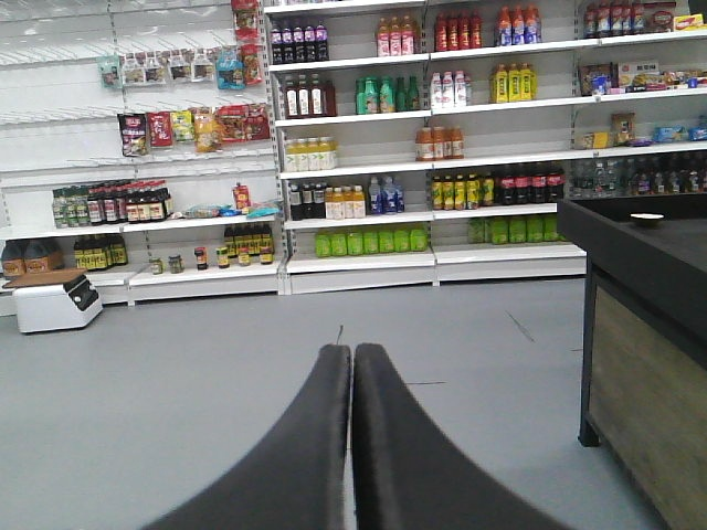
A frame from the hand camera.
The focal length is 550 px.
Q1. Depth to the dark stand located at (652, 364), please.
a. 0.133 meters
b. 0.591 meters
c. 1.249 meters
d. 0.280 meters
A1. c. 1.249 meters

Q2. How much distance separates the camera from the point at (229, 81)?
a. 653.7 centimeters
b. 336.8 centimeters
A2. b. 336.8 centimeters

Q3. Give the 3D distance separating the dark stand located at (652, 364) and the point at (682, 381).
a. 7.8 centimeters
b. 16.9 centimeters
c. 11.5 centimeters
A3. c. 11.5 centimeters

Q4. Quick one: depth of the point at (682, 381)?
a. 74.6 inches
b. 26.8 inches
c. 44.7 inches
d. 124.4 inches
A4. c. 44.7 inches

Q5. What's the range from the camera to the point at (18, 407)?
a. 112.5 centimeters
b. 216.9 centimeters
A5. b. 216.9 centimeters

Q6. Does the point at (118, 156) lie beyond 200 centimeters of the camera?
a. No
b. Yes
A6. b. Yes

